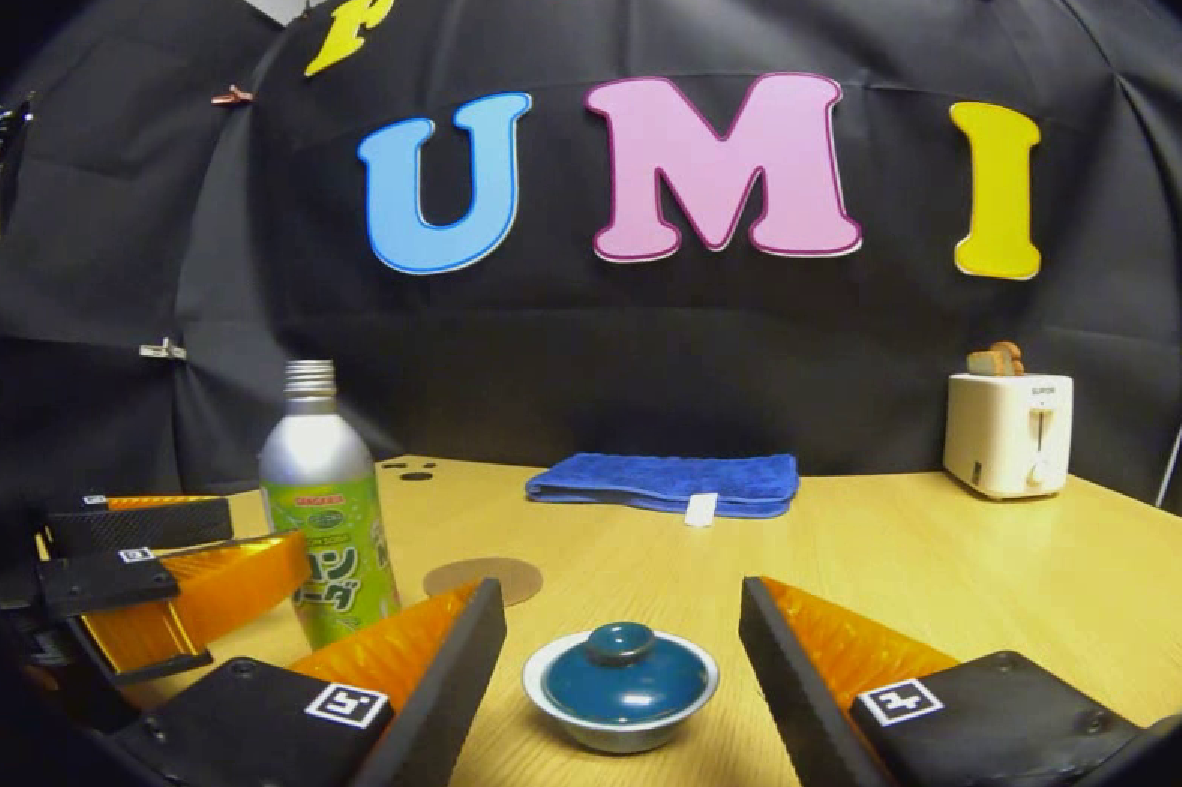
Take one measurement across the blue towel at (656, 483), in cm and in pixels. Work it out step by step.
Physical span: about 36.8 cm
Edge pixels: (528, 483), (797, 485)
Apparent span = sqrt((797 - 528)^2 + (485 - 483)^2) = 269 px
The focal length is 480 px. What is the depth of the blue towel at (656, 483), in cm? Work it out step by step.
Distance = focal length * physical span / apparent span = 480 * 36.8 / 269 = 65.7 cm
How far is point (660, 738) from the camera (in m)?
0.145
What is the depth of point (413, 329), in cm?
78.7
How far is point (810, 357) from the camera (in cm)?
66.8
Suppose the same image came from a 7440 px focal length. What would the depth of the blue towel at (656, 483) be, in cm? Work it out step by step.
Distance = focal length * physical span / apparent span = 7440 * 36.8 / 269 = 1017.8 cm
